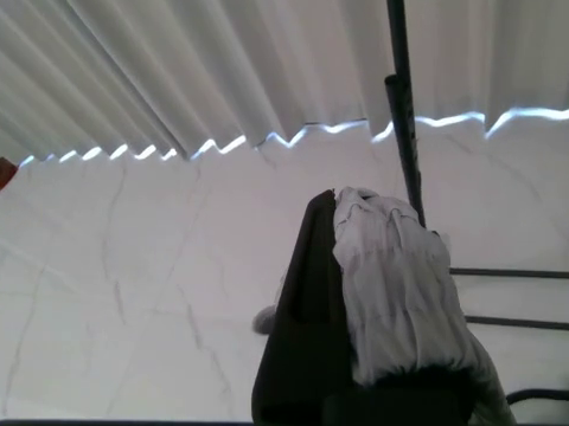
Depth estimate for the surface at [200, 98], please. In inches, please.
63.5

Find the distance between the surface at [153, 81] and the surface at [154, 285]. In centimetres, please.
80.8

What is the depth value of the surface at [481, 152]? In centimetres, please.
132.0

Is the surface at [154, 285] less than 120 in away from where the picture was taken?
yep

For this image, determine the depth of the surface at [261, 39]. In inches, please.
54.3

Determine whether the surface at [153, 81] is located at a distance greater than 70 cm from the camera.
yep

